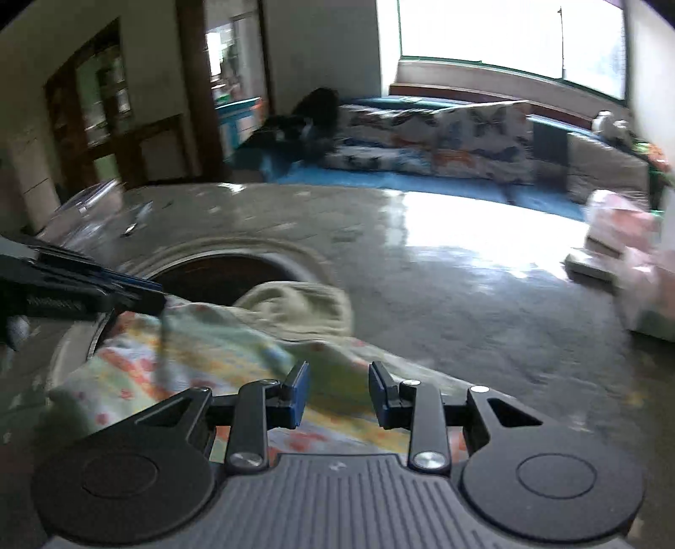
the surface at <87, 254> camera distance = 41 cm.
viewer distance to the surface at <488, 205> = 42 cm.
greater camera distance (the surface at <490, 232>, the surface at <111, 150>) = The surface at <111, 150>.
depth to the surface at <572, 359> = 20 cm.
the surface at <315, 275> z distance from camera = 31 cm.
the surface at <422, 150> depth from viewpoint = 155 cm.
